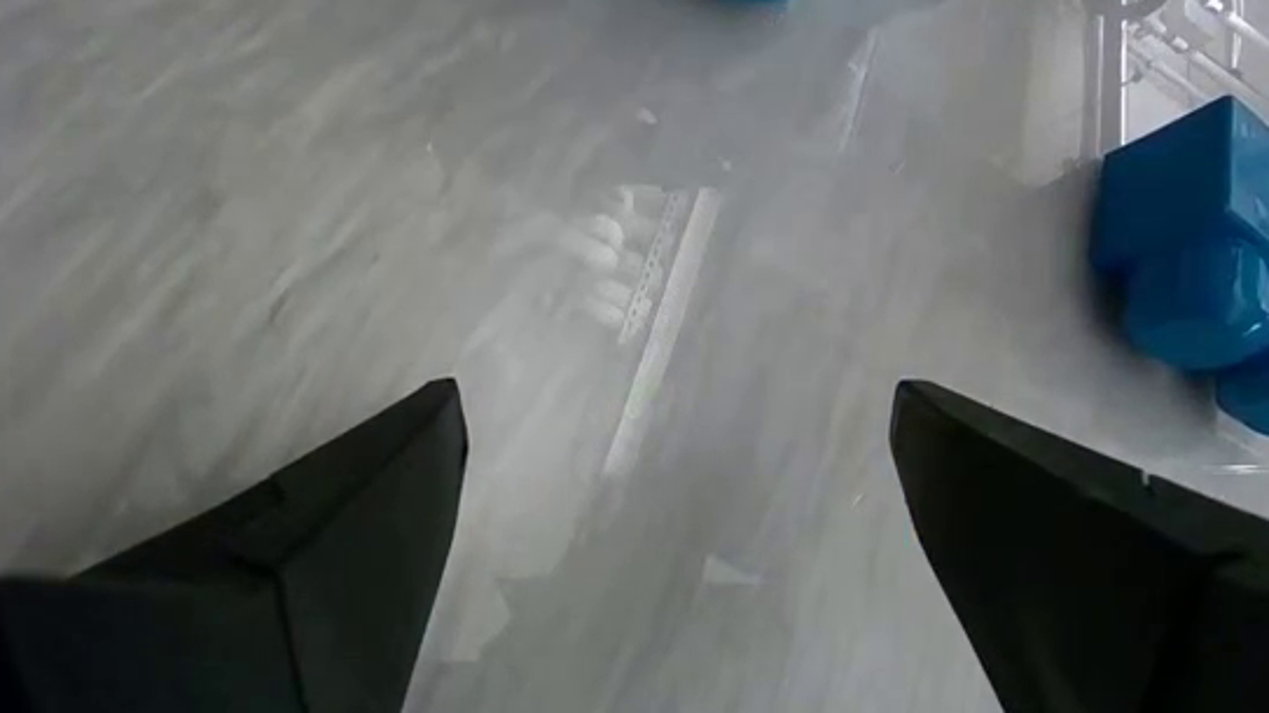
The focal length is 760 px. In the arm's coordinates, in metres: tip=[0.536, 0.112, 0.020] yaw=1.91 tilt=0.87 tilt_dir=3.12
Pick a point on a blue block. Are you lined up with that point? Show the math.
Blue block: at (1228, 260)
Going straight down, the gripper lands at: (632, 449)
Gap right in the image ~ 0.130 m
Gap up in the image ~ 0.047 m
Image right, in the arm's axes = (cos(yaw), sin(yaw)) = (cos(1.91), sin(1.91)) = (-0.333, 0.943)
Image up, in the arm's axes = (-sin(yaw), cos(yaw)) = (-0.943, -0.333)
Move = gap right * image right + gap up * image up = 0.130 * (-0.333, 0.943) + 0.047 * (-0.943, -0.333) = (-0.088, 0.107) m
Goal = tip + move = (0.536, 0.112) + (-0.088, 0.107) = (0.448, 0.219) m
Distance to move = sqrt((-0.088)**2 + 0.107**2) = 0.139 m
Lined up (within 0.02 m)? 0.139 >= 0.02, so no
